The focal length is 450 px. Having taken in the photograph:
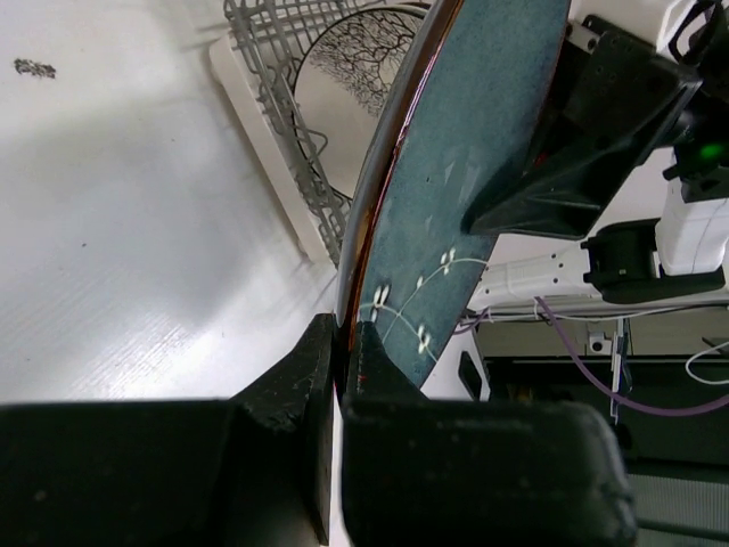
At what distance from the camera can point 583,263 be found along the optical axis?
1.901 feet

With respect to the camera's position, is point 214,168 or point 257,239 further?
point 257,239

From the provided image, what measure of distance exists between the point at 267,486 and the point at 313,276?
566 millimetres

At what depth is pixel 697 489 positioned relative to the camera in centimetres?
341.9

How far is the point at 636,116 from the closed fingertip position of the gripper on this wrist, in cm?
18.5

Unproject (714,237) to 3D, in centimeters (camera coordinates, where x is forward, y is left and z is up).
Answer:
(44.1, -34.9, 4.0)

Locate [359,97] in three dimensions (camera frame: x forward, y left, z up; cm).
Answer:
(50.5, 0.6, 20.4)

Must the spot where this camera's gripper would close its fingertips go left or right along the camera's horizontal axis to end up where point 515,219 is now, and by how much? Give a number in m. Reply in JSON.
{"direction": "right", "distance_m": 0.091}

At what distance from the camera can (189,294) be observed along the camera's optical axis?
0.438m

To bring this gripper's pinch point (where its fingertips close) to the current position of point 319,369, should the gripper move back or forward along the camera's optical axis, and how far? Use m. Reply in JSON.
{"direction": "back", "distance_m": 0.052}

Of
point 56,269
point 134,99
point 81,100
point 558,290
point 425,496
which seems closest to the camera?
point 425,496

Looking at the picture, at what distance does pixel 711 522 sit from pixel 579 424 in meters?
4.710

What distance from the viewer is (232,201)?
0.501 m

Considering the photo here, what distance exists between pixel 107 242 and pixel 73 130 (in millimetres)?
92

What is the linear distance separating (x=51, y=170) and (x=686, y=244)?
58.7 centimetres

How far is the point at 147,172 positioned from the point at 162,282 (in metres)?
0.102

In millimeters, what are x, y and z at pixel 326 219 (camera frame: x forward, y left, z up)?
(563, 48, 73)

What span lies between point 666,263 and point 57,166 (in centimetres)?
60.4

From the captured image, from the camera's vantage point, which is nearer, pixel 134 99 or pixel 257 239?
pixel 134 99

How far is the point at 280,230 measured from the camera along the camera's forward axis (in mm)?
567

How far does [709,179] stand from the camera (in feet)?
1.063

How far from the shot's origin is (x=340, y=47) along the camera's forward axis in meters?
0.477

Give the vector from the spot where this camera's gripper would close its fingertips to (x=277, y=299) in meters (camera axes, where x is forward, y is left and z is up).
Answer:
(0.399, 0.101, -0.010)

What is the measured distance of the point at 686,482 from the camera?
343.9 centimetres

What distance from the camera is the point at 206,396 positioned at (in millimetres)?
443

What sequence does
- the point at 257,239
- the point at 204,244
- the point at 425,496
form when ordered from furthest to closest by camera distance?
1. the point at 257,239
2. the point at 204,244
3. the point at 425,496
